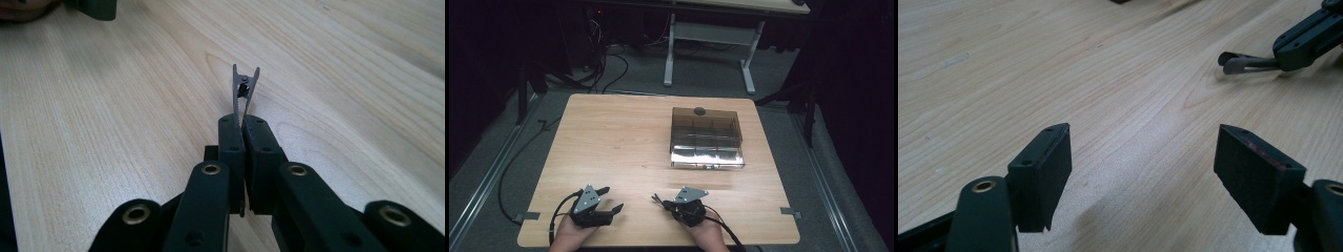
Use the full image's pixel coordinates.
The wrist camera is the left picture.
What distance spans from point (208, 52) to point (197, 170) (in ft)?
0.390

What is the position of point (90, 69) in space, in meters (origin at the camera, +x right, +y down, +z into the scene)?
(-0.097, -0.042, 0.167)

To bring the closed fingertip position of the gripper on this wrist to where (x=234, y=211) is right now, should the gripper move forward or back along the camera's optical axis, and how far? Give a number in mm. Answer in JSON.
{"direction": "back", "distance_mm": 34}

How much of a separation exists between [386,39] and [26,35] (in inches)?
11.44

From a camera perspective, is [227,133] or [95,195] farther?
[95,195]

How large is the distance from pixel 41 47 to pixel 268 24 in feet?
0.610

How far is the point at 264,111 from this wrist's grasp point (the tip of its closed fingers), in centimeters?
3.1

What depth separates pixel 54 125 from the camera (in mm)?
140

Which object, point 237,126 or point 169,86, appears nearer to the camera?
point 237,126

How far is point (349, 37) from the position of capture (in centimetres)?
16.5

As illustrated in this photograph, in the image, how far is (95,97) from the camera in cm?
15.1

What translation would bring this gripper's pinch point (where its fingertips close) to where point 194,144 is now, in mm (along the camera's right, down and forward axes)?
(-24, 4, 13)

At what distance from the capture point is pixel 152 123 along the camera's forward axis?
0.136 metres

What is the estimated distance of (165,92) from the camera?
149mm

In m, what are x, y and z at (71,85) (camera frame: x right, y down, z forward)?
(-0.106, -0.028, 0.159)

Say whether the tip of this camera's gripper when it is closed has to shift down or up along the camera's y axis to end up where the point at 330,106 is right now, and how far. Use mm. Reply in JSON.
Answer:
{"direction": "up", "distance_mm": 18}

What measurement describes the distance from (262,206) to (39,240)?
0.339ft

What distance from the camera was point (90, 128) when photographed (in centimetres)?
13.7

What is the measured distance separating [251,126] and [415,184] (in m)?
0.084

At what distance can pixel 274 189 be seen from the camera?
76mm

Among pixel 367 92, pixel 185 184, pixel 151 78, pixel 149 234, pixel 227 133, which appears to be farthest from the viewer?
pixel 151 78

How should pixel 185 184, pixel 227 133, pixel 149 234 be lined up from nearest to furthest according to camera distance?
1. pixel 149 234
2. pixel 227 133
3. pixel 185 184

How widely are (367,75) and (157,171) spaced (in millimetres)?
141

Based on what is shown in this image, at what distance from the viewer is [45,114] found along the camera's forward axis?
14.6cm

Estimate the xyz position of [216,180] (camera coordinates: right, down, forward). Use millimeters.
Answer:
(-2, 16, 67)

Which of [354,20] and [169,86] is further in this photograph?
[354,20]

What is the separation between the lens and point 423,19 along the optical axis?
170mm
